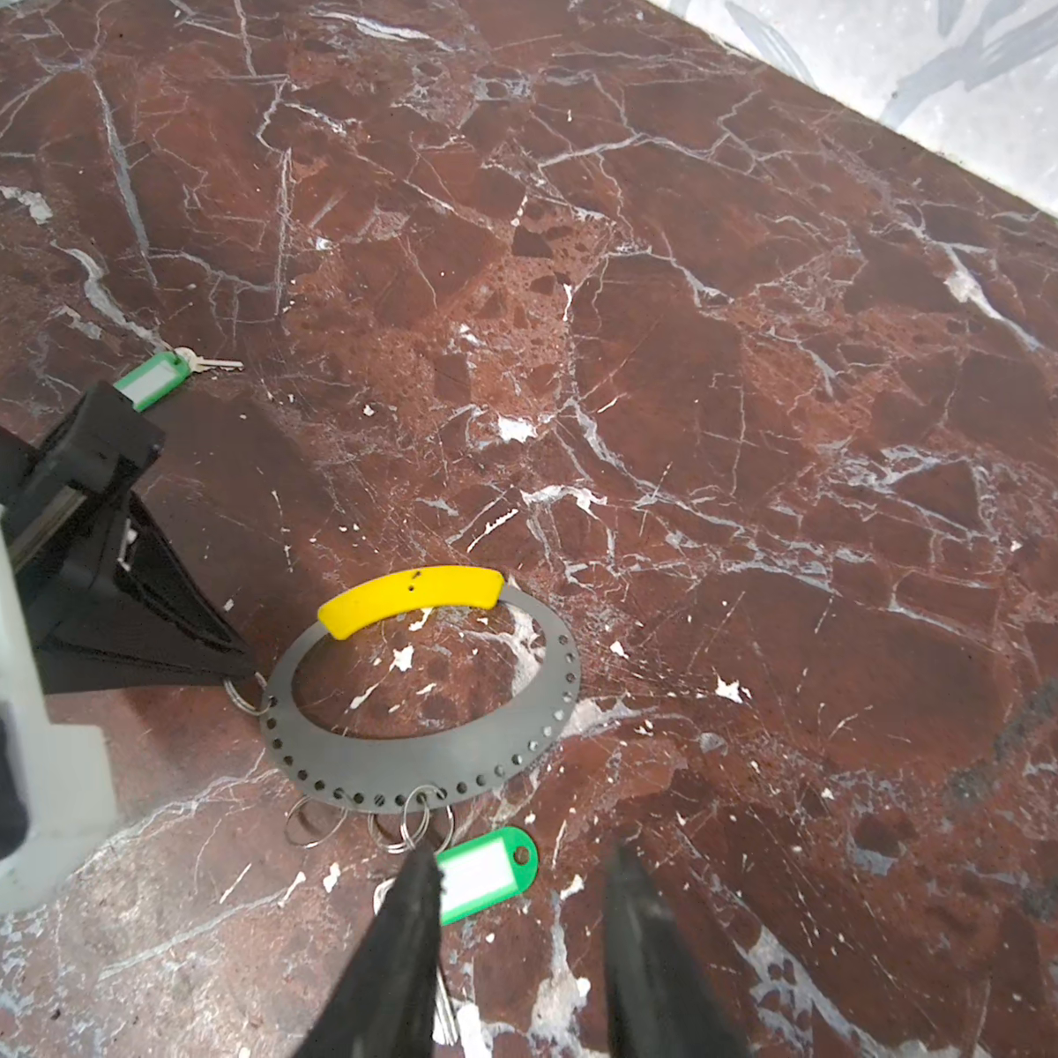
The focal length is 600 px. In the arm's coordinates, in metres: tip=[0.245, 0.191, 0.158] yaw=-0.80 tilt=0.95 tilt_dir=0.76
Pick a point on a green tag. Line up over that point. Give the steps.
Green tag: at (486, 875)
Where the gripper would land: (502, 871)
Error right in the image ≈ -0.006 m
Error up in the image ≈ -0.002 m
Image right, in the arm's axes = (cos(yaw), sin(yaw)) = (cos(-0.80), sin(-0.80)) = (0.697, -0.717)
Image up, in the arm's axes = (-sin(yaw), cos(yaw)) = (0.717, 0.697)
Move = error right · image right + error up · image up = -0.006 · (0.697, -0.717) + (-0.002) · (0.717, 0.697) = (-0.006, 0.003) m
Target = tip + move = (0.245, 0.191) + (-0.006, 0.003) = (0.239, 0.194) m
Length of the move = √((-0.006)² + 0.003²) = 0.007 m
Lined up before moving (within 0.02 m)? 0.007 < 0.02, so yes
